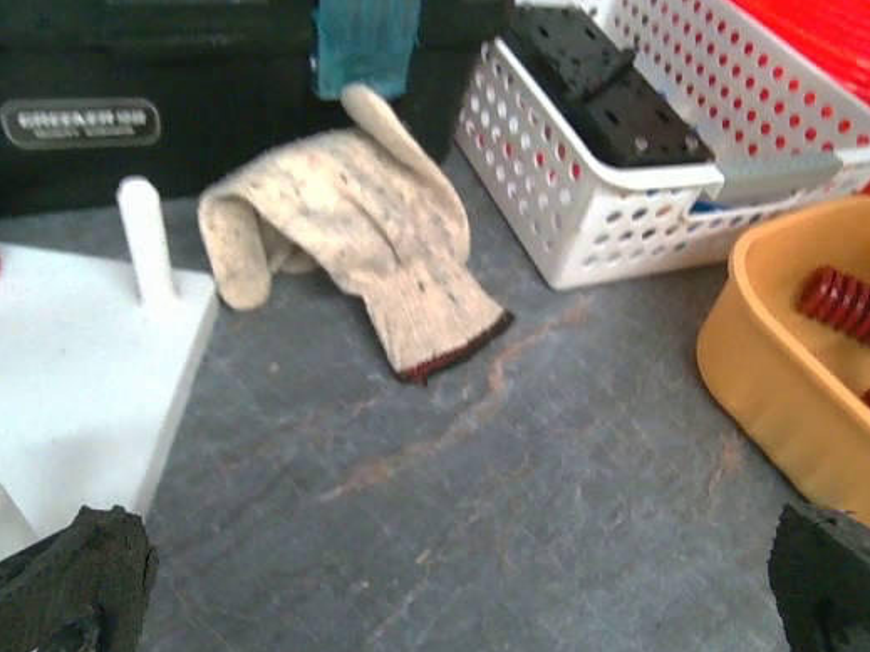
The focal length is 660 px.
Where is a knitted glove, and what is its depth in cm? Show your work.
Pixel: (362, 227)
Endpoints: (271, 151), (431, 370)
Apparent size = sqrt((431 - 271)**2 + (370 - 151)**2) = 271 px
True size ~ 12.0 cm
Depth = focal length * true size / apparent size = 660 * 12.0 / 271 = 29.2 cm
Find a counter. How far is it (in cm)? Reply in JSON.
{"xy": [505, 520], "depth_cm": 25.9}
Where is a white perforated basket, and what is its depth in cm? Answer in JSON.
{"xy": [589, 185], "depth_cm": 29.1}
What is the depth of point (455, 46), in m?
0.315
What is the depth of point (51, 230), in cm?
31.3
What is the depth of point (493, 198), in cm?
38.7
